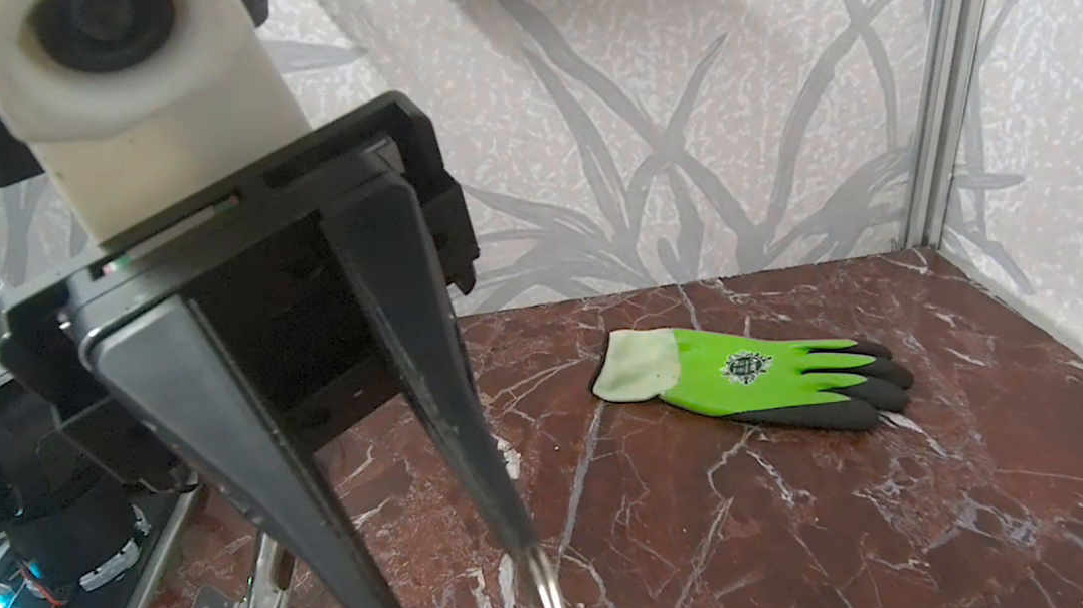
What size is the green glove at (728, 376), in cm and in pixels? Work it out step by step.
True size ≈ 23.8 cm
Opposite edges: (602, 369), (909, 387)
Apparent size = √((909 - 602)² + (387 - 369)²) = 308 px
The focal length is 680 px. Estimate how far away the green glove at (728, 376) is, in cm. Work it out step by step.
Distance = focal length · true size / apparent size = 680 · 23.8 / 308 = 52.5 cm
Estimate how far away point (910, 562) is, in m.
0.405
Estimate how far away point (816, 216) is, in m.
0.767
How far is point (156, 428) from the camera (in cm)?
12.5
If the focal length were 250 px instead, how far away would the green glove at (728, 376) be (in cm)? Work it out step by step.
Distance = focal length · true size / apparent size = 250 · 23.8 / 308 = 19.3 cm
